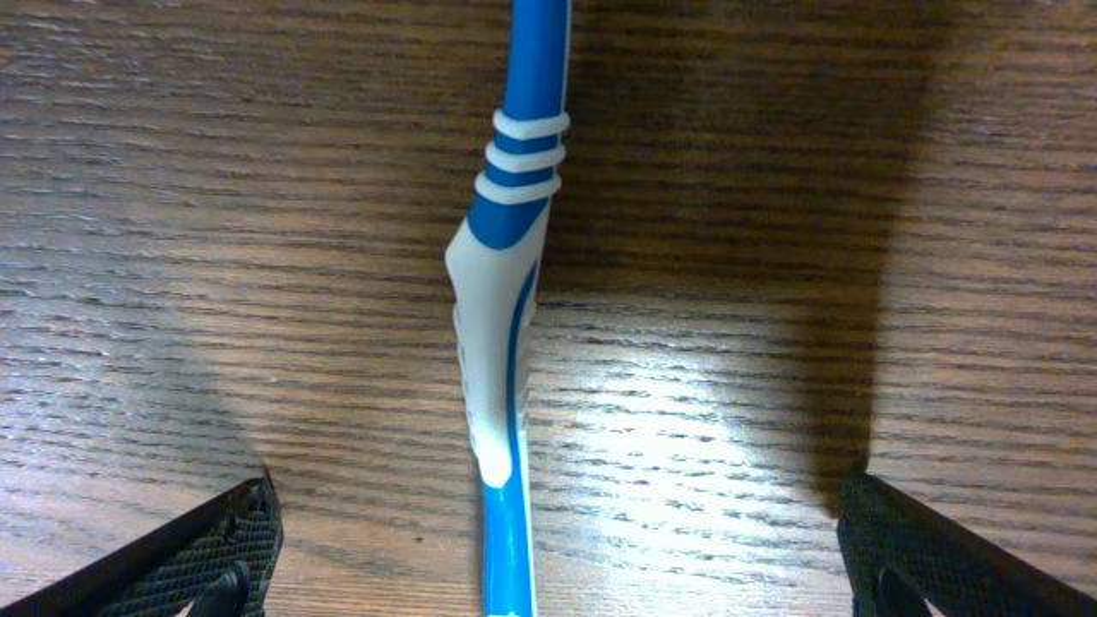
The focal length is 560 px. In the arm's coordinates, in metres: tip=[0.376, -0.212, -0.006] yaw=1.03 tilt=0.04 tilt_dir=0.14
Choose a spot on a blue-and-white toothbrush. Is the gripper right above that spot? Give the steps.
Blue-and-white toothbrush: pixel (492, 254)
Spot straight below the gripper: (542, 502)
Error right in the picture ≈ -0.006 m
Error up in the picture ≈ 0.050 m
Picture right, in the arm's axes = (cos(yaw), sin(yaw)) = (cos(1.03), sin(1.03)) = (0.515, 0.857)
Picture up, in the arm's axes = (-sin(yaw), cos(yaw)) = (-0.857, 0.515)
Move = error right × picture right + error up × picture up = -0.006 × (0.515, 0.857) + 0.050 × (-0.857, 0.515) = (-0.046, 0.021) m
New position = tip + move = (0.376, -0.212) + (-0.046, 0.021) = (0.330, -0.191) m
Distance to move = √((-0.046)² + 0.021²) = 0.051 m
Lined up (within 0.02 m)? 0.051 ≥ 0.02, so no
